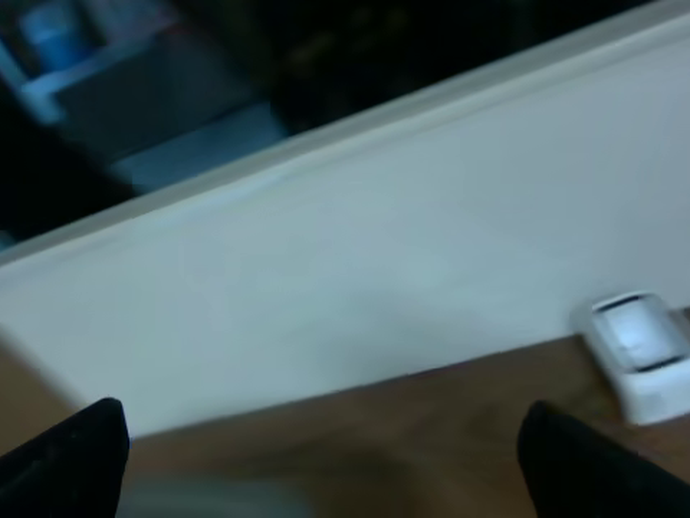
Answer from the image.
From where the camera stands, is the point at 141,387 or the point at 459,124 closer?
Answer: the point at 459,124
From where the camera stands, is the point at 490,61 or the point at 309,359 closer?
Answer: the point at 490,61
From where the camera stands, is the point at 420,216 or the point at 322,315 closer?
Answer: the point at 420,216
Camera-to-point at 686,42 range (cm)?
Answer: 43.4 cm
